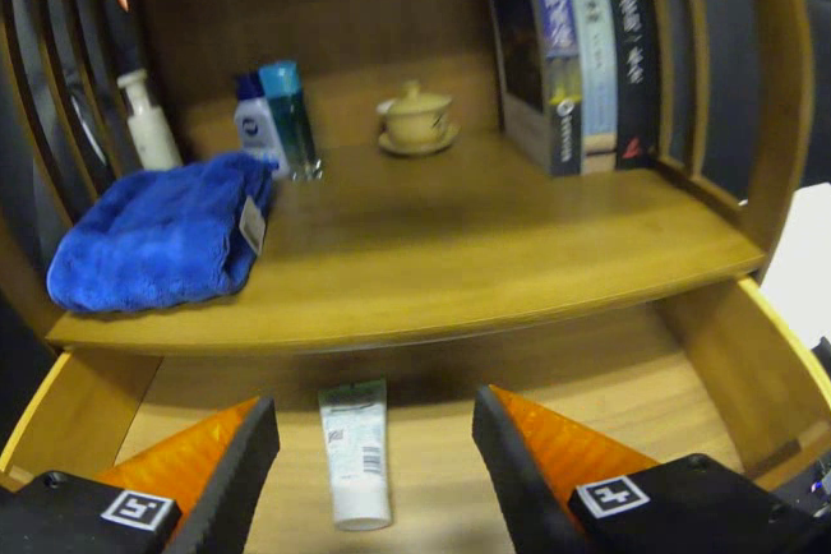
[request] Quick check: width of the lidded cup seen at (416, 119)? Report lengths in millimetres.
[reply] Roughly 71 millimetres.
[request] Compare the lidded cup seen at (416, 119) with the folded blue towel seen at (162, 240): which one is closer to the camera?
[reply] The folded blue towel is closest.
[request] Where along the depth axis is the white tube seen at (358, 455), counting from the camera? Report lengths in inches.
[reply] 9.7 inches or so.
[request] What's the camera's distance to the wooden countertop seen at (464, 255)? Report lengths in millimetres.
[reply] 279 millimetres.
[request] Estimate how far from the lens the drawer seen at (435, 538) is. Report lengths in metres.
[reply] The depth is 0.199 metres.
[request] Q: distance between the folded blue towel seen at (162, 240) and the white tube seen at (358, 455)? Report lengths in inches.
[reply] Roughly 8.6 inches.
